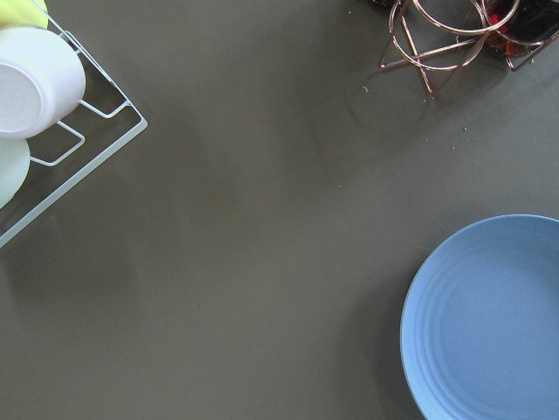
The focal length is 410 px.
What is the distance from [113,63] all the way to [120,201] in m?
0.15

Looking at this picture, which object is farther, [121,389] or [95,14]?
[95,14]

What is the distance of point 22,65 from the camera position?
25.7 centimetres

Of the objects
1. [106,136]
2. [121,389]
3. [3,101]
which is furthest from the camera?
[106,136]

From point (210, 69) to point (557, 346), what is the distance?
43.2 centimetres

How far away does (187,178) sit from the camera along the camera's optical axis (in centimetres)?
40.7

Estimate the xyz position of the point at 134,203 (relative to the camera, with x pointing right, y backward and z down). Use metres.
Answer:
(-0.144, -0.404, -0.009)

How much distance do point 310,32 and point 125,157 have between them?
23.0 centimetres

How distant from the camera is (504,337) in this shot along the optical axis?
1.250 feet

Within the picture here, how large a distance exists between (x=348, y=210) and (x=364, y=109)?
0.344 ft

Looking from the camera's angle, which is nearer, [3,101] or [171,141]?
[3,101]

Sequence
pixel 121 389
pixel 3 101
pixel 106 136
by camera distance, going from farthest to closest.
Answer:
pixel 106 136 → pixel 121 389 → pixel 3 101

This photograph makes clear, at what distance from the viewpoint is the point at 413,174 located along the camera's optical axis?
405mm

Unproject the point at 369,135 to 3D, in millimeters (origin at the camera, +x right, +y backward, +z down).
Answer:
(90, -410, -78)

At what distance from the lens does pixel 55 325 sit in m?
0.39

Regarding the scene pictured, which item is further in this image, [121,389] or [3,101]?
[121,389]

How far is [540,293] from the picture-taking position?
385 mm

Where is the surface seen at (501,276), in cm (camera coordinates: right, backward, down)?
(21.2, -38.8, 6.2)

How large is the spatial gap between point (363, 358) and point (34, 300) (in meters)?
0.32

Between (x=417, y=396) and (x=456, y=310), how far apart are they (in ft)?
0.29

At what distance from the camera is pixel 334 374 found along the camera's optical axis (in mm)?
381

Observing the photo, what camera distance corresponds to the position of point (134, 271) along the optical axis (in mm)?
395

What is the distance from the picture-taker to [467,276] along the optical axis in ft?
1.27
